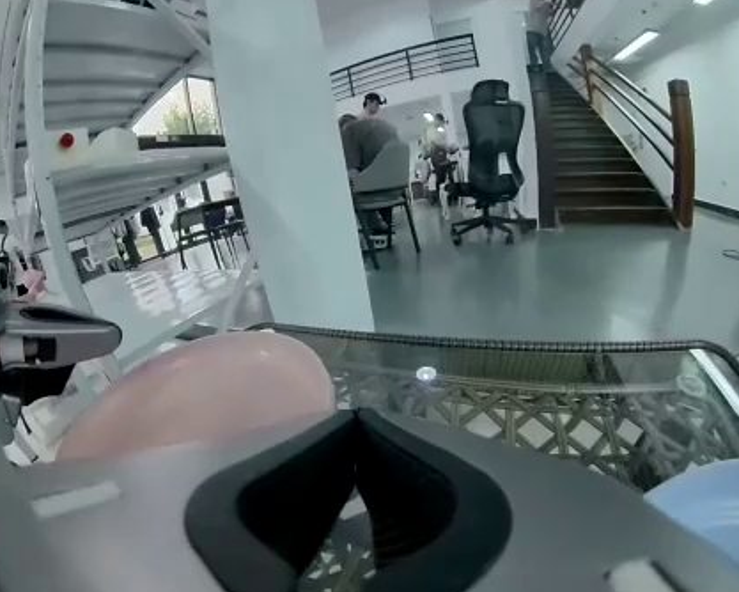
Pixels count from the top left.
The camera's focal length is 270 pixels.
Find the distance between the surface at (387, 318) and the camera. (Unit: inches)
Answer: 47.8 in
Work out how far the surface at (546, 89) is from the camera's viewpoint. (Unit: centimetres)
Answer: 156.0 cm
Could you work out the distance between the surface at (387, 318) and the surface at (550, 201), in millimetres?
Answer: 1828 mm
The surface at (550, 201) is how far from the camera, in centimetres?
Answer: 192.3 cm
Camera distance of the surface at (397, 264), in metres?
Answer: 1.817 m
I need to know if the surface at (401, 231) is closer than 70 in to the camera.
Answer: Nope
